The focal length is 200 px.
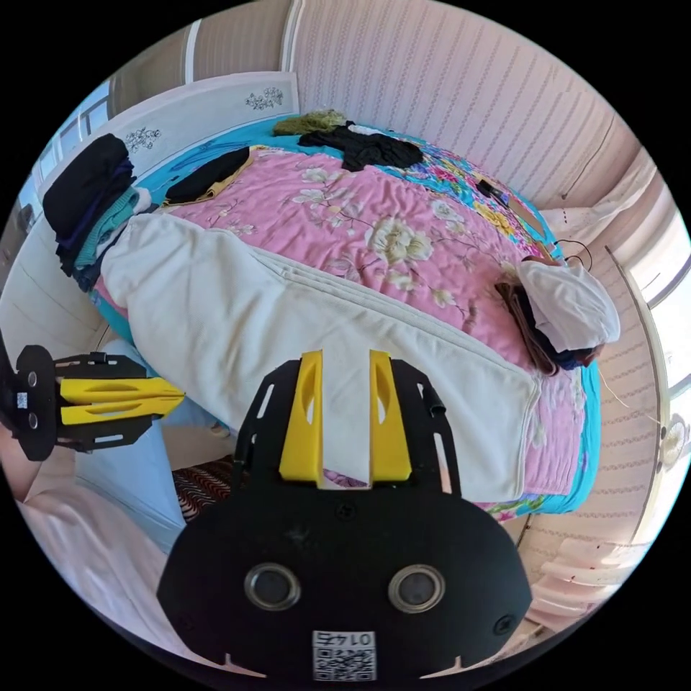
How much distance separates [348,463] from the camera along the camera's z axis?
1.141ft

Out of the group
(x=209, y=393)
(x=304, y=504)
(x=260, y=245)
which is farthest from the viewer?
(x=260, y=245)

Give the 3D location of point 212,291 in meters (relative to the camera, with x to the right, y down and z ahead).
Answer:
(-0.317, -0.144, 0.399)

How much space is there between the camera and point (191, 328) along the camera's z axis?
369 millimetres

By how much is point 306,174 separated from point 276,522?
1.021 meters

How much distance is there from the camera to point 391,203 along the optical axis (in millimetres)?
643

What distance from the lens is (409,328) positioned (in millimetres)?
426

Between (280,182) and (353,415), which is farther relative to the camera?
(280,182)

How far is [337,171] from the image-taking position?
68.0 centimetres

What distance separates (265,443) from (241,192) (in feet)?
2.953

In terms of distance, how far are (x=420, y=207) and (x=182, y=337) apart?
36.04 inches

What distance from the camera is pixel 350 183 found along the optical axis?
658 mm

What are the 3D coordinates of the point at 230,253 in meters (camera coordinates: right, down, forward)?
(-0.293, -0.247, 0.421)

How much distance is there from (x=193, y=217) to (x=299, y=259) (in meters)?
0.488

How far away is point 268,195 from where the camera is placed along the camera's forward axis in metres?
0.575

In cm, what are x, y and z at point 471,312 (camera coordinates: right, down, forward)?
(35.9, -11.7, 51.1)

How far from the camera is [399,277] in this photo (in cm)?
50.8

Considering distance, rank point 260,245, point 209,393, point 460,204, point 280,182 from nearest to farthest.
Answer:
point 209,393, point 260,245, point 280,182, point 460,204

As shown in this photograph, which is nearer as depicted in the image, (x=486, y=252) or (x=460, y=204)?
(x=486, y=252)

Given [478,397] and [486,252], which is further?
[486,252]

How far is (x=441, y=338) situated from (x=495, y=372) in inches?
6.85

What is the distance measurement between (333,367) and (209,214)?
2.265ft

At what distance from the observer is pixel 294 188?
61.1 centimetres
